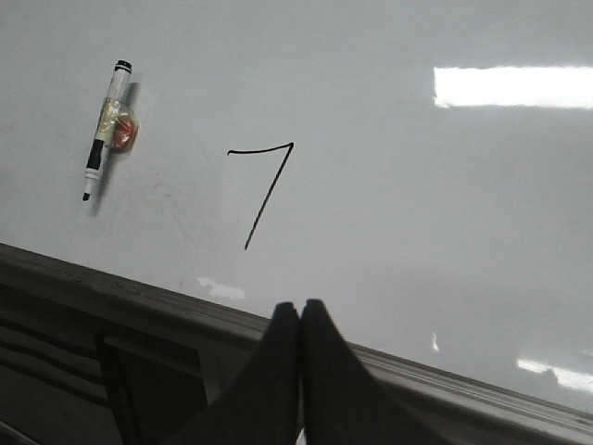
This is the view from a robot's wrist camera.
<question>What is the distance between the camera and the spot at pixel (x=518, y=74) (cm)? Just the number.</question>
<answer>32</answer>
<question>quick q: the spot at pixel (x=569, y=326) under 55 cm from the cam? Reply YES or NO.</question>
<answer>YES</answer>
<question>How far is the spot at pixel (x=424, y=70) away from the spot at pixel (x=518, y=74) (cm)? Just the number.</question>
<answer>6</answer>
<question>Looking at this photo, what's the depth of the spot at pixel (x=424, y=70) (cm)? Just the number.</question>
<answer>34</answer>
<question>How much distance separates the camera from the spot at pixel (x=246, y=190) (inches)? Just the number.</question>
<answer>15</answer>
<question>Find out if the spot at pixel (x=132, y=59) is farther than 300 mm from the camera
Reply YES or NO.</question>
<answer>YES</answer>
